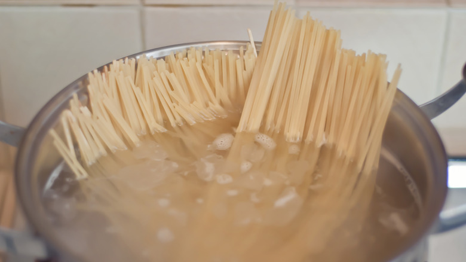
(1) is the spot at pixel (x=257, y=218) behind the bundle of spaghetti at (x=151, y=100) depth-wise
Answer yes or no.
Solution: no
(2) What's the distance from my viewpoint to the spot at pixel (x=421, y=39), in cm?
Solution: 36.9 centimetres
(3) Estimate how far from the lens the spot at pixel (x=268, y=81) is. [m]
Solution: 0.311 metres
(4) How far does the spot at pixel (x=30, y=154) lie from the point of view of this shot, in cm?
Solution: 26.1 centimetres
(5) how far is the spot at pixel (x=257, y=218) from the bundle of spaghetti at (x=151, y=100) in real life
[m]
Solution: 0.088 metres
